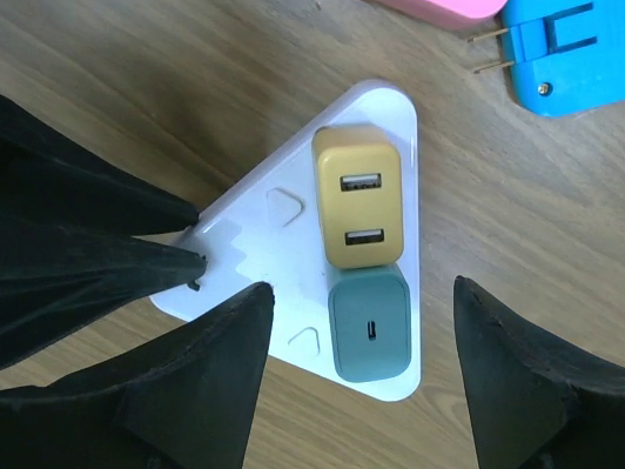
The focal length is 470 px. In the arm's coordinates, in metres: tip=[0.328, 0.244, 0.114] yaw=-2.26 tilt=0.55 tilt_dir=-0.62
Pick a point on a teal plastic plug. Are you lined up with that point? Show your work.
Teal plastic plug: at (373, 330)
Going straight down, the gripper lands at: (362, 289)
Gap right in the image: about 0.003 m
Gap up in the image: about -0.017 m
Image right, in the arm's axes = (cos(yaw), sin(yaw)) = (cos(-2.26), sin(-2.26)) = (-0.636, -0.772)
Image up, in the arm's axes = (-sin(yaw), cos(yaw)) = (0.772, -0.636)
Move = gap right * image right + gap up * image up = 0.003 * (-0.636, -0.772) + (-0.017) * (0.772, -0.636) = (-0.015, 0.008) m
Target = tip + move = (0.328, 0.244) + (-0.015, 0.008) = (0.313, 0.252) m
Distance to move = sqrt((-0.015)^2 + 0.008^2) = 0.017 m
Lined up (within 0.02 m)? 0.017 < 0.02, so yes
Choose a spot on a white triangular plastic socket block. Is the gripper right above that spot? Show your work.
White triangular plastic socket block: at (362, 109)
Going straight down, the gripper lands at: (362, 289)
Gap right in the image: about -0.002 m
Gap up in the image: about 0.053 m
Image right, in the arm's axes = (cos(yaw), sin(yaw)) = (cos(-2.26), sin(-2.26)) = (-0.636, -0.772)
Image up, in the arm's axes = (-sin(yaw), cos(yaw)) = (0.772, -0.636)
Move = gap right * image right + gap up * image up = -0.002 * (-0.636, -0.772) + 0.053 * (0.772, -0.636) = (0.042, -0.032) m
Target = tip + move = (0.328, 0.244) + (0.042, -0.032) = (0.370, 0.212) m
Distance to move = sqrt(0.042^2 + (-0.032)^2) = 0.053 m
Lined up (within 0.02 m)? 0.053 >= 0.02, so no
